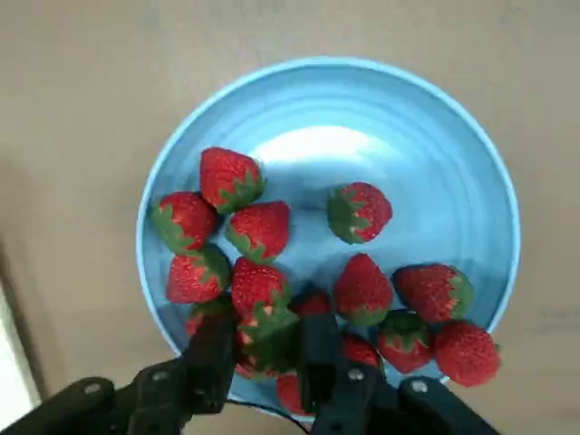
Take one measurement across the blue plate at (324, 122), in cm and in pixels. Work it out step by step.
True size ≈ 12.4 cm
Opposite edges: (314, 58), (331, 287)
Size in pixels = sqrt((331 - 314)^2 + (287 - 58)^2) = 230 px
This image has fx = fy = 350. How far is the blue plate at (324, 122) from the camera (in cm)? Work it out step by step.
Distance from the camera = focal length * true size / size in pixels = 350 * 12.4 / 230 = 18.9 cm
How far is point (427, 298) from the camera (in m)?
0.182
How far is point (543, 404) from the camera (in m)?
0.230
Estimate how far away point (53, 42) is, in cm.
18.4
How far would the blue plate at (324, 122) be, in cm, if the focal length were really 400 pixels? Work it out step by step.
Distance from the camera = focal length * true size / size in pixels = 400 * 12.4 / 230 = 21.6 cm
